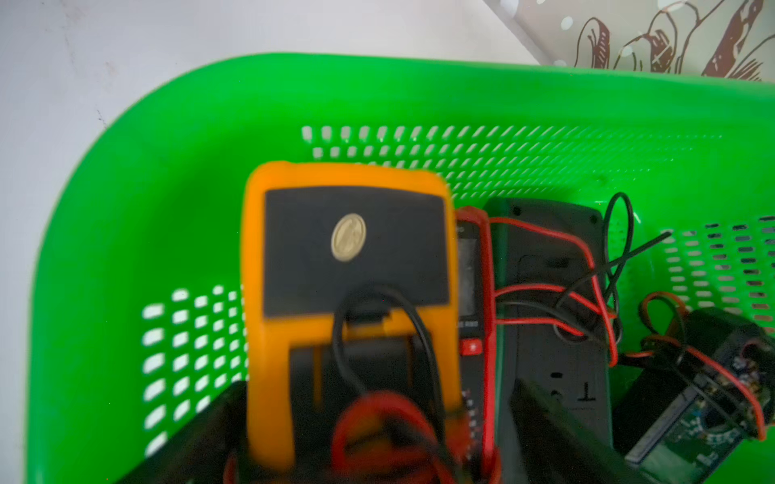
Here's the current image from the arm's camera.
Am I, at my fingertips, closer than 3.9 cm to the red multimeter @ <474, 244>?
Nope.
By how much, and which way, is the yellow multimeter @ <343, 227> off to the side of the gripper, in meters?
left 0.012
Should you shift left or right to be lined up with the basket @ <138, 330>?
left
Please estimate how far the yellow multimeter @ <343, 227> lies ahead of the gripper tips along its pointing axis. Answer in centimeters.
1.3
